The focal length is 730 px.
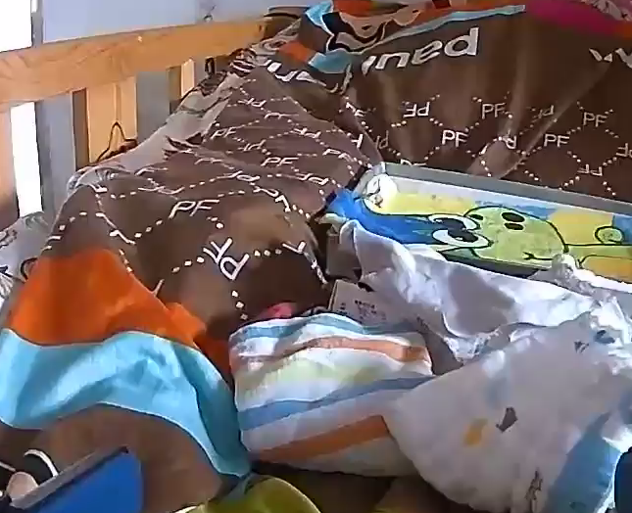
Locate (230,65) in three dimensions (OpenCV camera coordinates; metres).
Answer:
(-0.133, -0.294, 1.100)

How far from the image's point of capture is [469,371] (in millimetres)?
355

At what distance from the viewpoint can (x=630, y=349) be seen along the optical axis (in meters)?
0.314

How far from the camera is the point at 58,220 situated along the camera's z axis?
50.0 cm

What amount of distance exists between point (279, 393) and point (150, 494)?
0.087 metres

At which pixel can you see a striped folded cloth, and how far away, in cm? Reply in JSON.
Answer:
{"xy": [321, 386], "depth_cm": 37.4}

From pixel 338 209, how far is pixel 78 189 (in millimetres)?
227

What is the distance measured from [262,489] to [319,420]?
0.158 feet

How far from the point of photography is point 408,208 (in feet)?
2.552

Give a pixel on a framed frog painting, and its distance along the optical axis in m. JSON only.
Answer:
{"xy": [527, 234], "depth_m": 0.732}

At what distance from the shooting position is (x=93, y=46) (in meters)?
0.767

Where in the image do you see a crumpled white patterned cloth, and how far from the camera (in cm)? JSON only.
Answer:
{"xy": [552, 415], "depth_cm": 30.1}

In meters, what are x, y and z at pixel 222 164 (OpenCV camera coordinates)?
(-0.088, -0.086, 0.682)

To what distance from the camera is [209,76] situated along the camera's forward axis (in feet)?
3.635

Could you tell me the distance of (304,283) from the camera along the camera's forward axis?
534mm

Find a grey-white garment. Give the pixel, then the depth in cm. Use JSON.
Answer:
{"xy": [468, 288], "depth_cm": 43.9}

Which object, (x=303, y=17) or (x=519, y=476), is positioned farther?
(x=303, y=17)

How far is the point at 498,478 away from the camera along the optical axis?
0.305m

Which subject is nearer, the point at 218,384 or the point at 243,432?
the point at 243,432

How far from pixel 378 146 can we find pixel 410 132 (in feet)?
0.144
